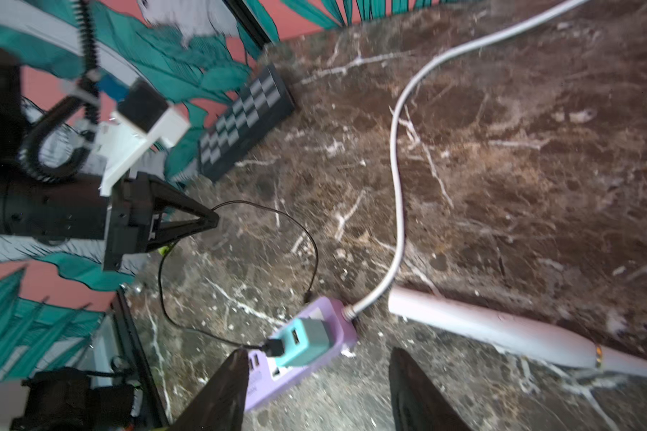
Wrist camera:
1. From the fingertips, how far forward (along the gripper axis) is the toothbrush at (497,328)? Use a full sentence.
The remaining forward travel before the fingers are even with the toothbrush at (497,328) is 6.7cm.
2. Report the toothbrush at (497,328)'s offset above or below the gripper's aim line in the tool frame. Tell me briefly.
Move 6.0cm down.
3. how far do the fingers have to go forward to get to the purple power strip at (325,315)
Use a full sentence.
The fingertips would come level with the purple power strip at (325,315) after a forward move of 12.1cm.
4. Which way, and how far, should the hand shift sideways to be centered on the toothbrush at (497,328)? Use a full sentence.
The off-center distance of the toothbrush at (497,328) from the gripper centerline is 13.5cm right.
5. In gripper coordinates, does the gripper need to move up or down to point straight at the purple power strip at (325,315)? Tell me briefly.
Shift down.
